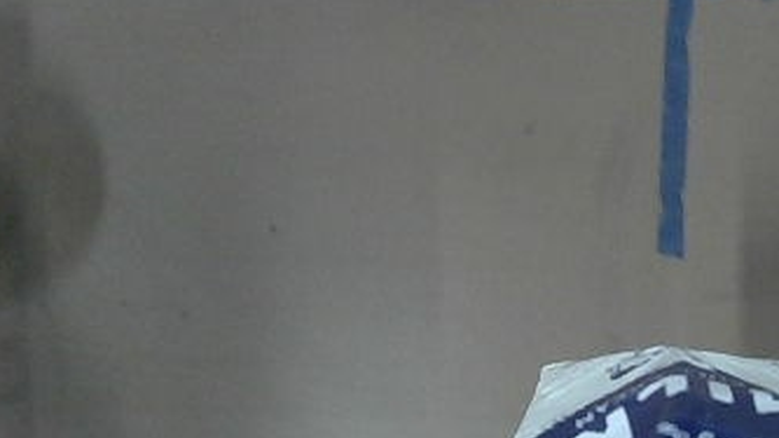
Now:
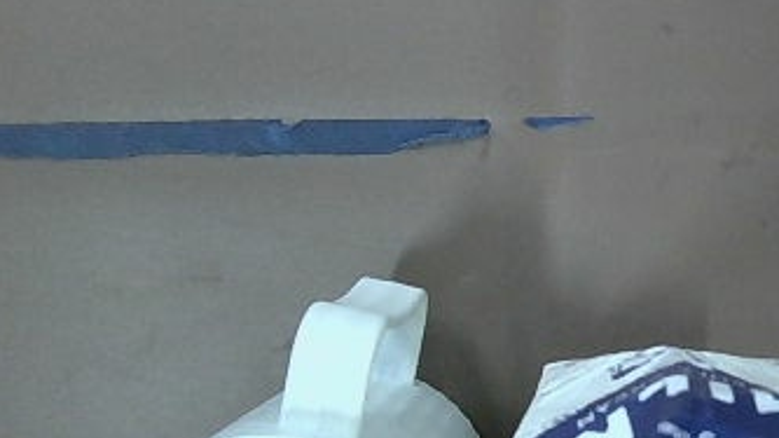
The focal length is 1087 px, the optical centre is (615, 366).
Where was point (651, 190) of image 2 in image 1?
[111, 0]
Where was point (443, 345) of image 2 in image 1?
out of view
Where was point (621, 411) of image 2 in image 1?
moved
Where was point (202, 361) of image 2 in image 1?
out of view
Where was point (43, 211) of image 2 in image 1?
out of view
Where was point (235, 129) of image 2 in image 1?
out of view
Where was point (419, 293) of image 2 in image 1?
out of view
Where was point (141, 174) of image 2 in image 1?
out of view
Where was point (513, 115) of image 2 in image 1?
out of view
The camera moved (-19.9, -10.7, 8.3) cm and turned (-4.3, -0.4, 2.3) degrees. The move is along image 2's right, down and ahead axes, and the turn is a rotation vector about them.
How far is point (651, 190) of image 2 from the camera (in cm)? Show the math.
Match in image 1: (111, 0)
Lens distortion: small
With the camera's turn undone = (111, 0) rotated by (4.3, 0.4, -2.3) degrees = (90, -71)
Disparity in x = 90 - 651 = -561 px
Pixels from centre = 90 - 615 = -525 px
Depth = (focal length * move right - pixels from centre * move ahead) / disparity = (1087 * (-19.9) - (-525) * 8.3) / (-561) = (-21631.3 - (-4357.5)) / (-561) = -17273.8 / (-561) = 30.8 cm
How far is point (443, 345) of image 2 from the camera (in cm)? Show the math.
Match in image 1: out of view, so can't triangulate
Estimated depth: about 31.6 cm
